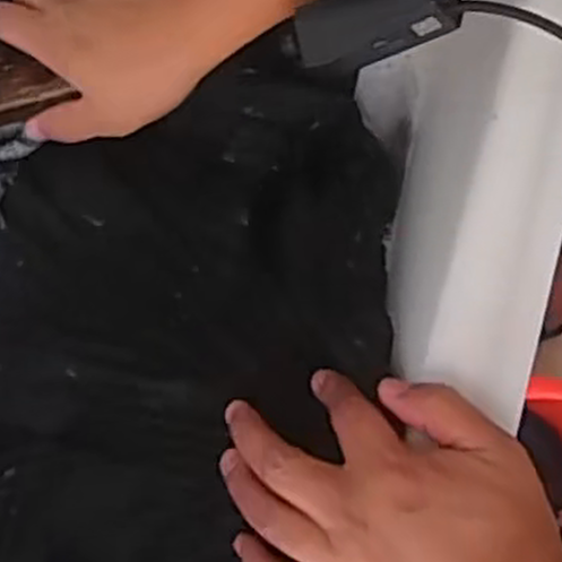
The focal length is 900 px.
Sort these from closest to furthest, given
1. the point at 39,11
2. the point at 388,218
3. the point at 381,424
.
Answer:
the point at 381,424, the point at 39,11, the point at 388,218

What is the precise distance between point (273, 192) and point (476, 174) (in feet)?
0.37

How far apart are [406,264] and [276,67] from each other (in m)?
0.14

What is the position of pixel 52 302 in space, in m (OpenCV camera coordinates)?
(-0.127, 0.012, 0.499)

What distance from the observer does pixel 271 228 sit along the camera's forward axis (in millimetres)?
515

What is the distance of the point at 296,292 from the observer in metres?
0.51

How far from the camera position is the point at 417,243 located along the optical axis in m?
0.52

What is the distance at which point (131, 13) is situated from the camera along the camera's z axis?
0.47m

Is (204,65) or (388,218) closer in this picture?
(204,65)

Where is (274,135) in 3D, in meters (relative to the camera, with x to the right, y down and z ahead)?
(-0.004, -0.086, 0.525)

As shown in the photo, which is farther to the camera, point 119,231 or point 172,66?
point 119,231

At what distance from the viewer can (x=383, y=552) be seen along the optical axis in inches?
16.75

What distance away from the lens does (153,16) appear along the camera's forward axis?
1.495ft

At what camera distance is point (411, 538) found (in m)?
0.42

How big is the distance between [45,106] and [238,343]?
177 millimetres

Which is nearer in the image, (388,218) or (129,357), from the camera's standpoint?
(129,357)

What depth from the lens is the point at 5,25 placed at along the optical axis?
1.649 ft

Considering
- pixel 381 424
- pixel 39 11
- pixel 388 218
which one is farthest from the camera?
pixel 388 218

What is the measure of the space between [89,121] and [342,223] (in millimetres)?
158

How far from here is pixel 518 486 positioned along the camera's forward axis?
16.74 inches

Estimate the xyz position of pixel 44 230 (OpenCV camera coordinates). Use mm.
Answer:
(-136, -29, 509)

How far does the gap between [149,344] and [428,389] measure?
14.8 cm

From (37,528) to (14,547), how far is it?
1.6 centimetres
